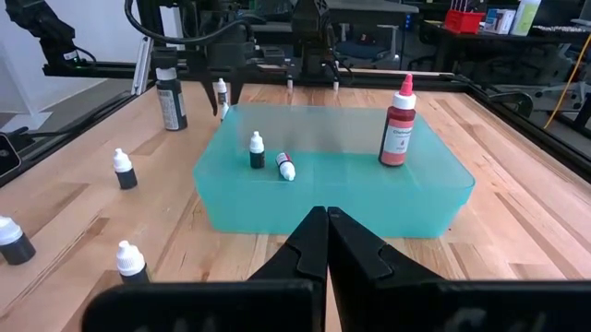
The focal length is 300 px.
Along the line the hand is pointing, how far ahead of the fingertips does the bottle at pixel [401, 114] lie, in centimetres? 27.2 centimetres
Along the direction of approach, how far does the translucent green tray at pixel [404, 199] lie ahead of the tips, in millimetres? 140 millimetres
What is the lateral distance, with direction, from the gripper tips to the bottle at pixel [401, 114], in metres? 0.115 metres right
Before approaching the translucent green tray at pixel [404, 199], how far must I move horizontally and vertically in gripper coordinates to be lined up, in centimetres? 8.2 centimetres right and 6.4 centimetres down
